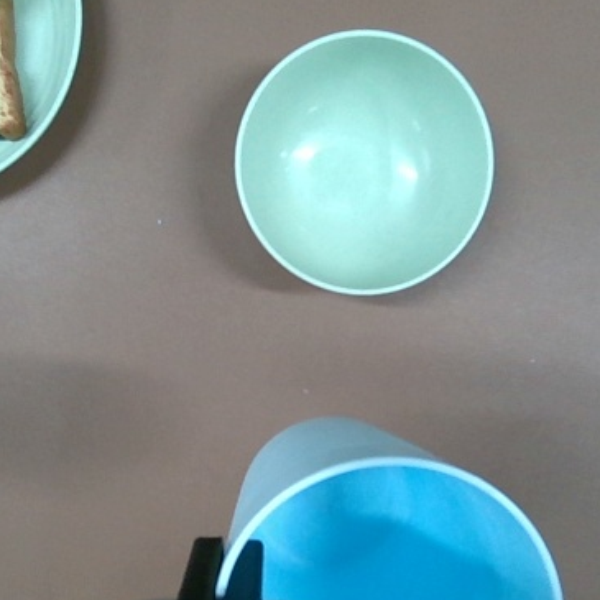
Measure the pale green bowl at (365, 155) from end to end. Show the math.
Physical size ≈ 13.4 cm
Edges: (364, 32), (364, 293)
Size in pixels = 293 - 32 = 261 px
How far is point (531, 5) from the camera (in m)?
0.376
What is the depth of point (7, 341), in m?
0.386
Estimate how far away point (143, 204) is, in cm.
38.0
